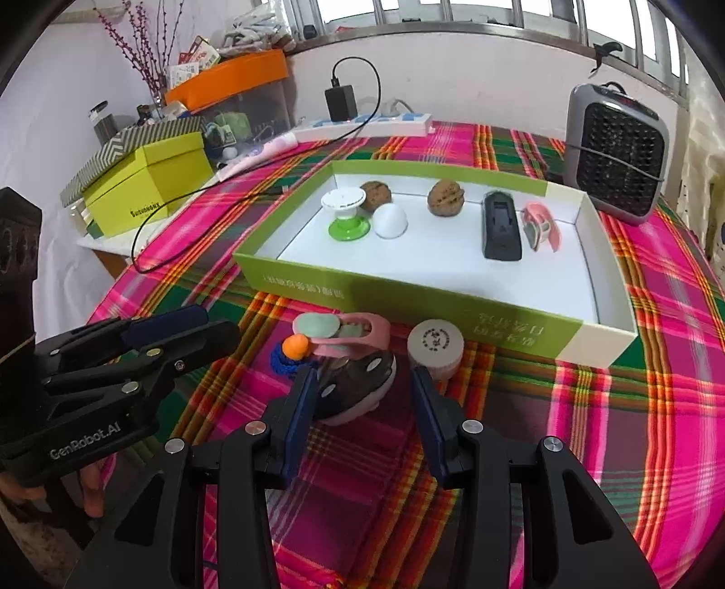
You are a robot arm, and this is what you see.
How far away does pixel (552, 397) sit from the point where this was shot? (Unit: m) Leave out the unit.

0.109

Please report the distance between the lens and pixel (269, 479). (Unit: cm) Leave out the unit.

6.4

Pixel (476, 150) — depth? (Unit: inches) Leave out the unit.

12.3

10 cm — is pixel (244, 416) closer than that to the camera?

No

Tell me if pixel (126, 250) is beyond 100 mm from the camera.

Yes

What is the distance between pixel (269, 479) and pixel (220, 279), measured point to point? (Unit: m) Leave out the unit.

0.187

